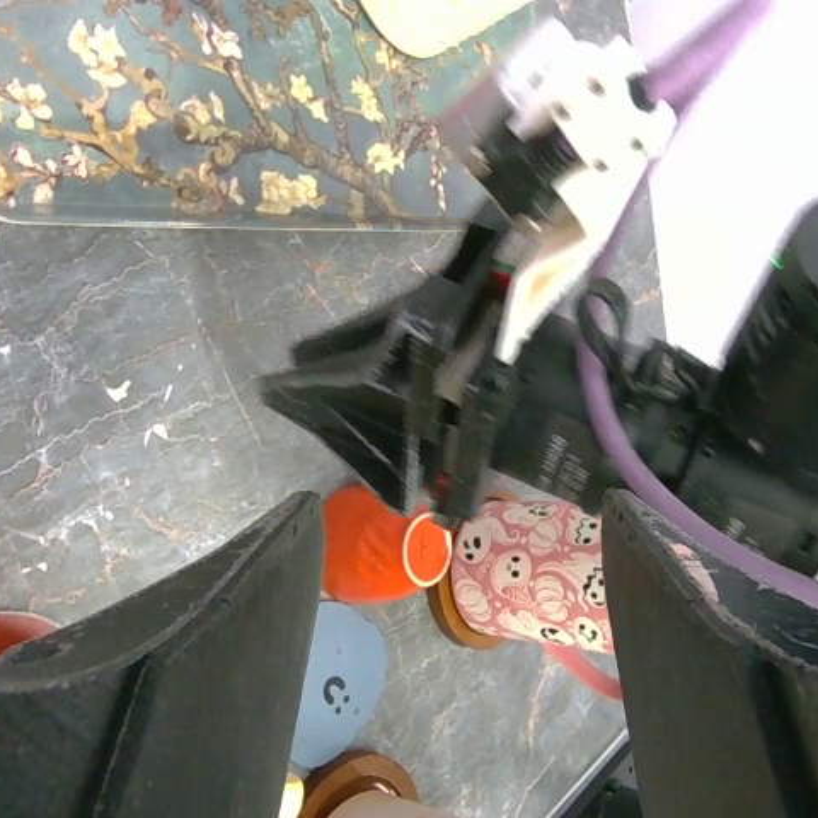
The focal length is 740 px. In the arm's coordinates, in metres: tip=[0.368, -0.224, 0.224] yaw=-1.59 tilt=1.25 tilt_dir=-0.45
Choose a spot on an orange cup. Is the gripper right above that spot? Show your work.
Orange cup: at (389, 549)
Where the gripper would land: (29, 517)
Offset right in the picture ~ 0.152 m
Offset up in the picture ~ -0.015 m
Picture right, in the arm's axes = (cos(yaw), sin(yaw)) = (cos(-1.59), sin(-1.59)) = (-0.019, -1.000)
Picture up, in the arm's axes = (-sin(yaw), cos(yaw)) = (1.000, -0.019)
Move = offset right * picture right + offset up * picture up = 0.152 * (-0.019, -1.000) + (-0.015) * (1.000, -0.019) = (-0.018, -0.152) m
Target = tip + move = (0.368, -0.224) + (-0.018, -0.152) = (0.350, -0.376) m
Length of the move = sqrt((-0.018)**2 + (-0.152)**2) = 0.153 m
Lined up (within 0.02 m)? 0.153 >= 0.02, so no
